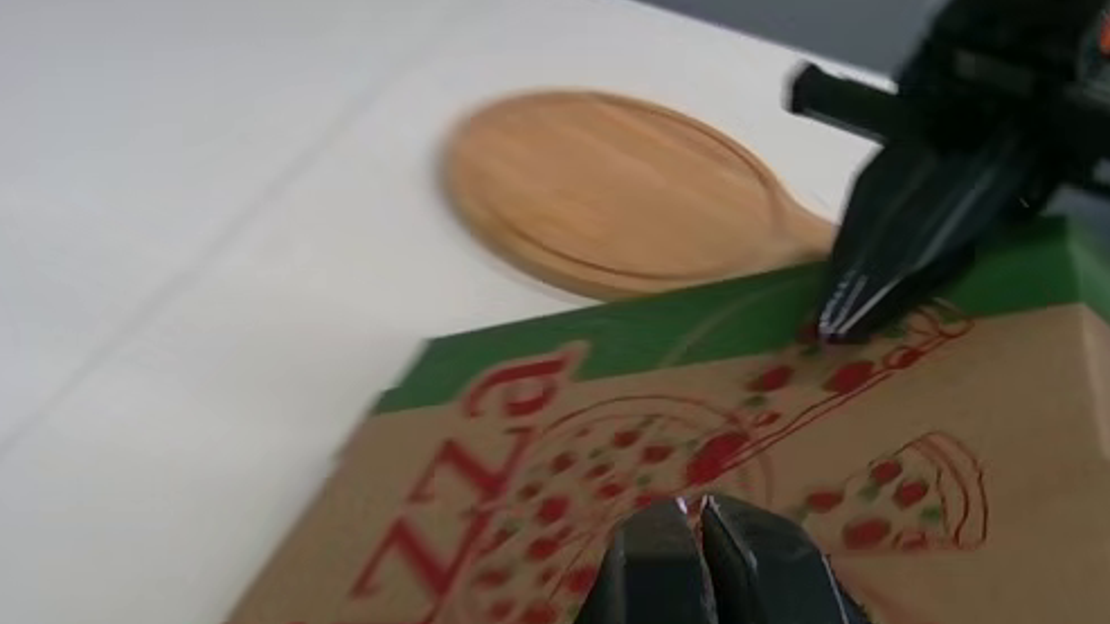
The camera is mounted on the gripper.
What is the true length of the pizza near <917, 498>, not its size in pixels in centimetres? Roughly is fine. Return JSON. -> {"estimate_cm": 3}
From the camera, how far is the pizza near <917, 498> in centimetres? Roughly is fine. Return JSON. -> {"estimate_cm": 16}
